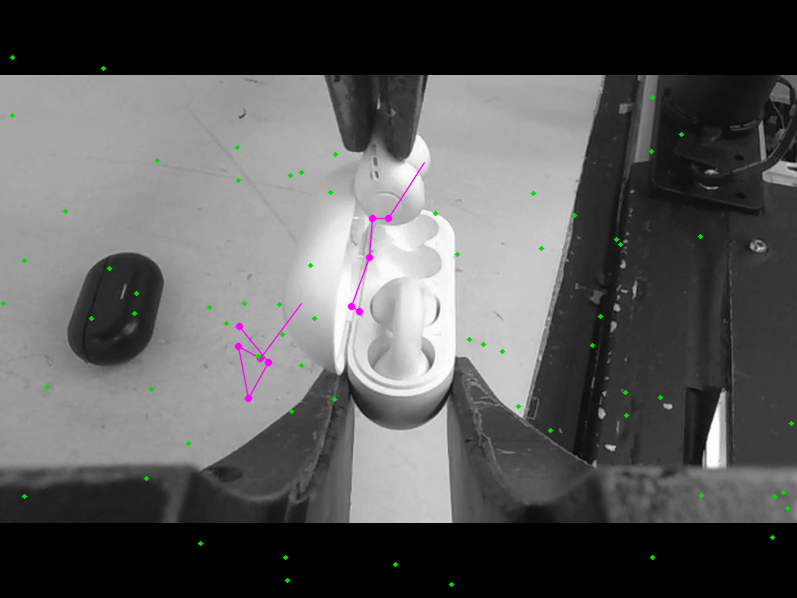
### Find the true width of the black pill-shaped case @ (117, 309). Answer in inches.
1.6 inches.

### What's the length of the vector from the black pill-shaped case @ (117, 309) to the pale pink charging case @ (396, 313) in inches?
8.1 inches.

